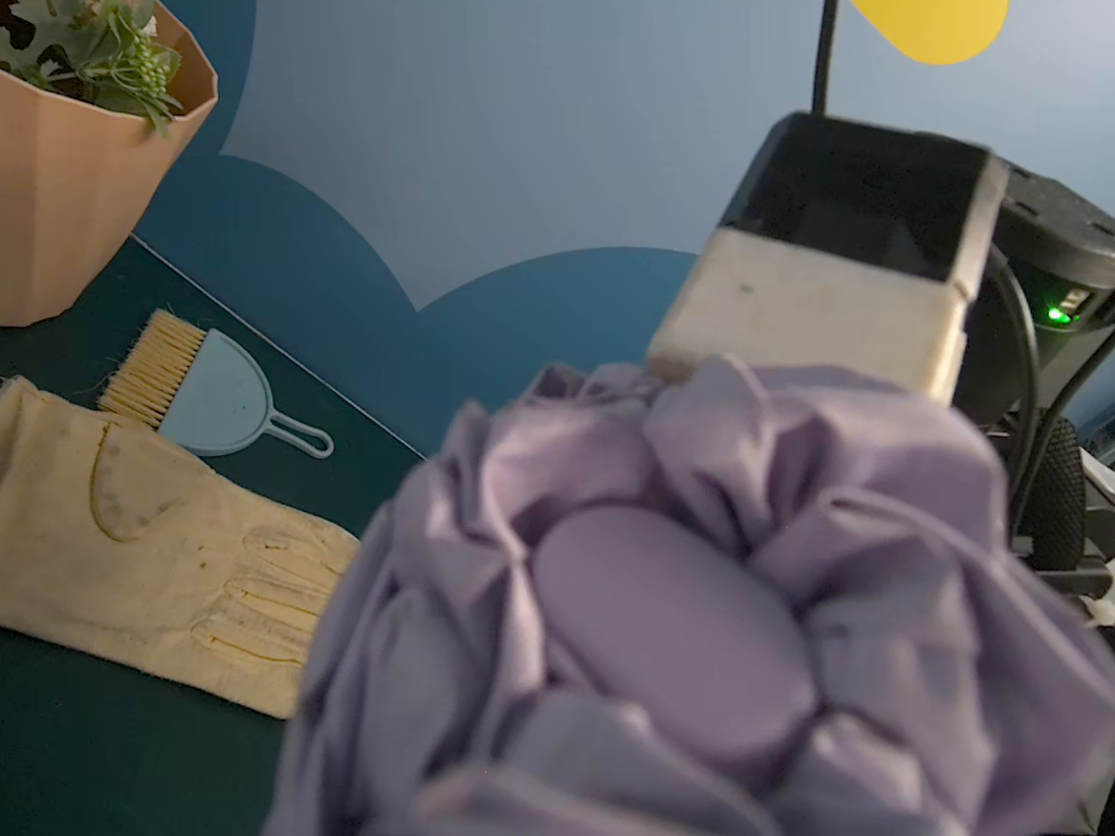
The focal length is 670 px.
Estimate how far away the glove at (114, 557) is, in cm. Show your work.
True size: about 12.6 cm
Edge pixels: (81, 651), (159, 435)
Size in the image = sqrt((159 - 81)^2 + (651 - 435)^2) = 230 px
Depth = focal length * true size / size in the image = 670 * 12.6 / 230 = 36.7 cm
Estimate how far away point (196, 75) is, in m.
0.432
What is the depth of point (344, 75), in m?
0.542
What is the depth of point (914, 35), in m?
0.497
